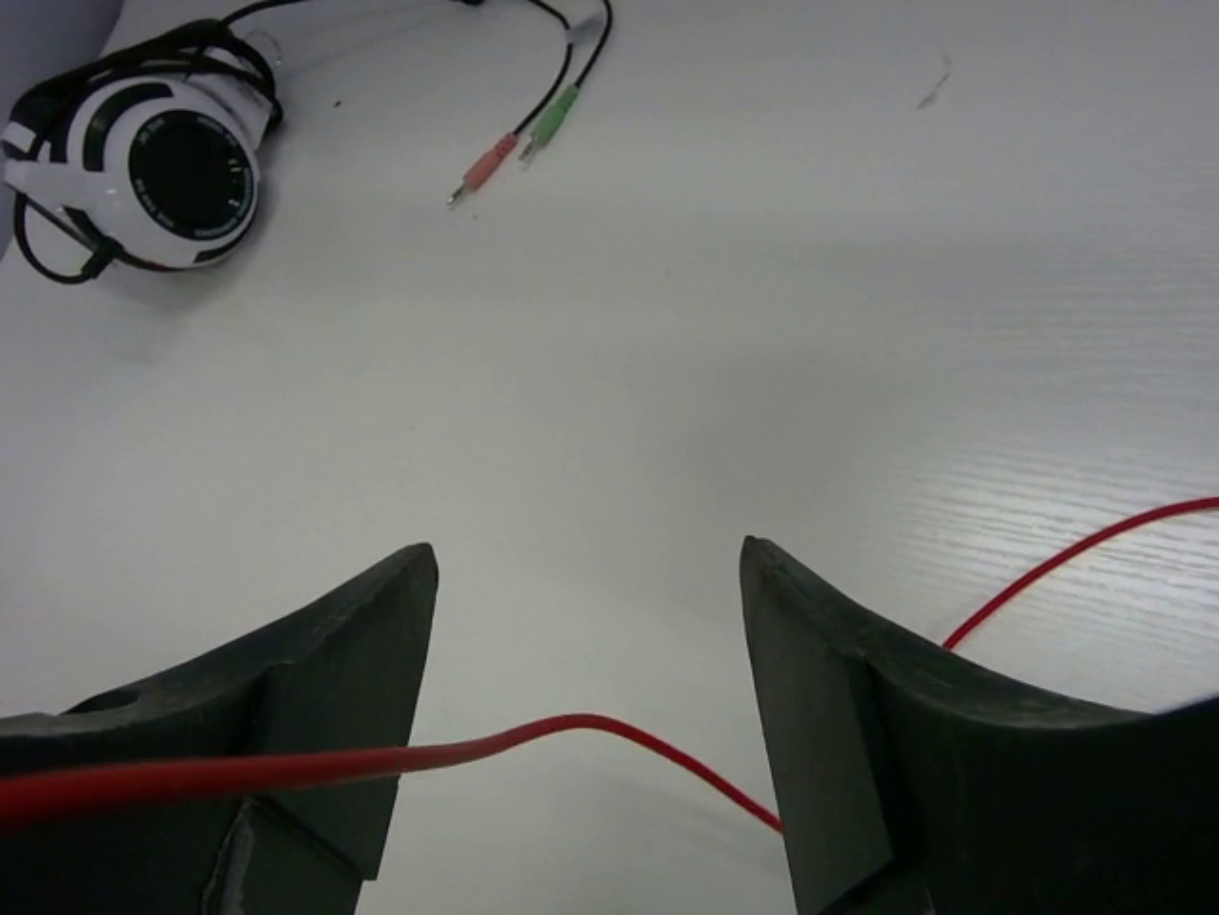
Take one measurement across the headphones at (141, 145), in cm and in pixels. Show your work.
Physical size ≈ 13.0 cm
Edge pixels: (120, 50), (169, 270)
Apparent size = √((169 - 120)² + (270 - 50)²) = 225 px
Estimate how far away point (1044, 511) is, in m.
0.236
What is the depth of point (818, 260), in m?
0.295
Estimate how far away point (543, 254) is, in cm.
35.2
